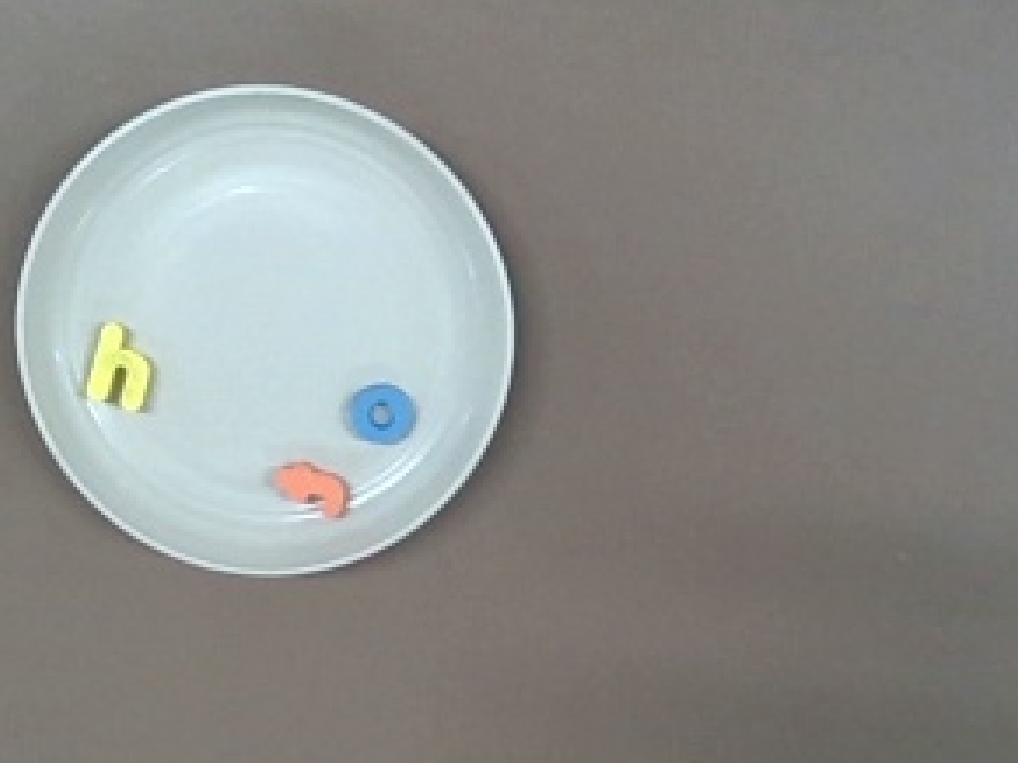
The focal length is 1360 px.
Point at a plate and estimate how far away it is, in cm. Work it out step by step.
Location: (264, 288)
Edge pixels: (19, 330), (512, 330)
Span in pixels = 512 - 19 = 493 px
Real span ~ 19.9 cm
Depth = focal length * real span / span in pixels = 1360 * 19.9 / 493 = 54.9 cm
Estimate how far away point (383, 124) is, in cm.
52.8
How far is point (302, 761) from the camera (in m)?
0.603
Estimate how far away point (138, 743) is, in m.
0.601
